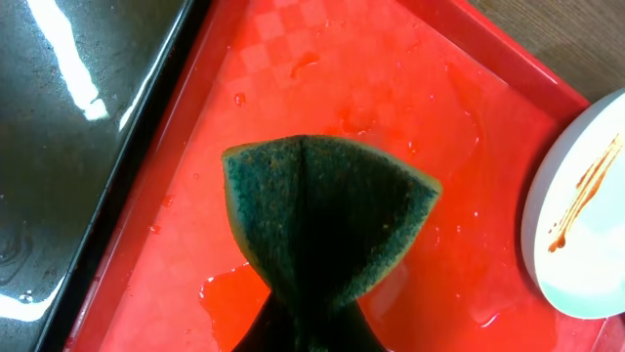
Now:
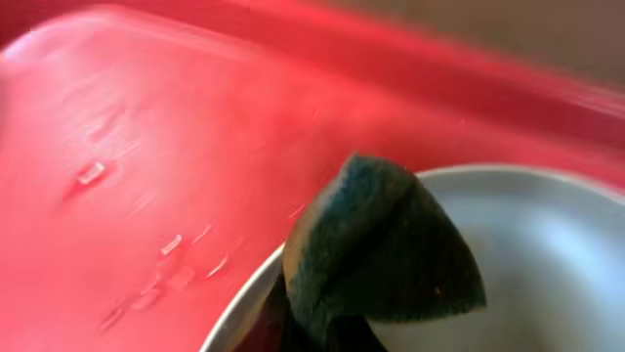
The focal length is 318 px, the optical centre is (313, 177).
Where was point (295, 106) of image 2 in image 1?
[414, 51]
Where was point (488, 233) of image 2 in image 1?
[485, 142]
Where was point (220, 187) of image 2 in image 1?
[369, 87]
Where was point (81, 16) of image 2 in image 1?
out of view
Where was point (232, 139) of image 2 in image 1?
[380, 61]
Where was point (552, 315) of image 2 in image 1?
[497, 192]
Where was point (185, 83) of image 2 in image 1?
[363, 21]
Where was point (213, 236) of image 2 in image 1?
[361, 113]
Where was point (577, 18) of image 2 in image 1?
[551, 40]
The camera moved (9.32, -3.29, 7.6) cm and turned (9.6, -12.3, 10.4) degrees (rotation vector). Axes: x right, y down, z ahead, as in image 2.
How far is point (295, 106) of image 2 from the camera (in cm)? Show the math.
Same point in image 1: (414, 51)
Lens distortion: small
Corrected for the turn = (414, 51) rotated by (-9.6, 12.3, -10.4) degrees = (466, 79)
Disparity in x = 466 − 295 = 171 px
Pixels from centre = 466 − 313 = 153 px
Depth = (focal length × move right − pixels from centre × move ahead) ÷ disparity = (318 × 9.32 − 153 × 7.6) ÷ 171 = (2963.76 − 1162.8) ÷ 171 = 1800.96 ÷ 171 = 10.5 cm
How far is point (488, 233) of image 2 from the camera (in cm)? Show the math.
Same point in image 1: (485, 142)
Lens distortion: small
Corrected for the turn = (485, 142) rotated by (-9.6, 12.3, -10.4) degrees = (577, 153)
Disparity in x = 577 − 488 = 89 px
Pixels from centre = 577 − 313 = 264 px
Depth = (focal length × move right − pixels from centre × move ahead) ÷ disparity = (318 × 9.32 − 264 × 7.6) ÷ 89 = (2963.76 − 2006.4) ÷ 89 = 957.36 ÷ 89 = 10.8 cm
